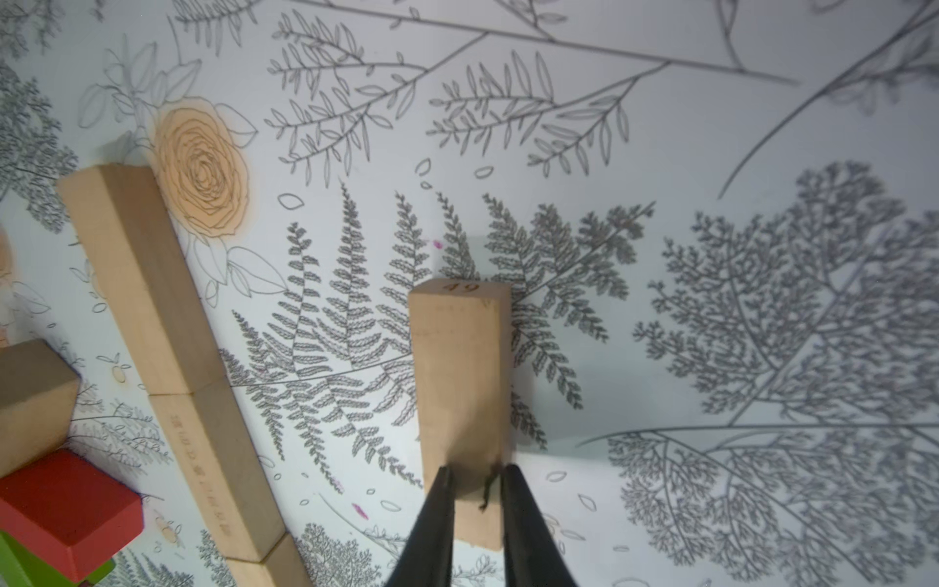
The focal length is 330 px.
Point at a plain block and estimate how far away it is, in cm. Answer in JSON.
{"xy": [200, 418], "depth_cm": 12.3}
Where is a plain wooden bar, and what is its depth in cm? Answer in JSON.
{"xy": [461, 323], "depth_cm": 8.3}
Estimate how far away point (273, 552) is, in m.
0.142
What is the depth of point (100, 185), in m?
0.104
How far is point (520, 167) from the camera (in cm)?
8.4
